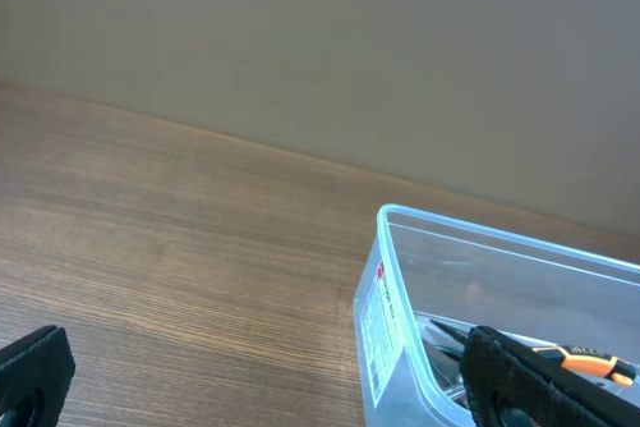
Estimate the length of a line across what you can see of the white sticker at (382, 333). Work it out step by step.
Real span ≈ 7.8 cm
Edge pixels: (382, 263), (382, 391)
Span in the image = 391 − 263 = 128 px
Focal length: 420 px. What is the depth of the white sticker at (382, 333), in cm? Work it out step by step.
Depth = focal length × real span / span in the image = 420 × 7.8 / 128 = 25.6 cm
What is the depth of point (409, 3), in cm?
51.2
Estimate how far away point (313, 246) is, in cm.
42.9
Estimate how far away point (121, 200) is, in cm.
42.1
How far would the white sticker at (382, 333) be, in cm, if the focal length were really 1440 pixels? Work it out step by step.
Depth = focal length × real span / span in the image = 1440 × 7.8 / 128 = 87.8 cm
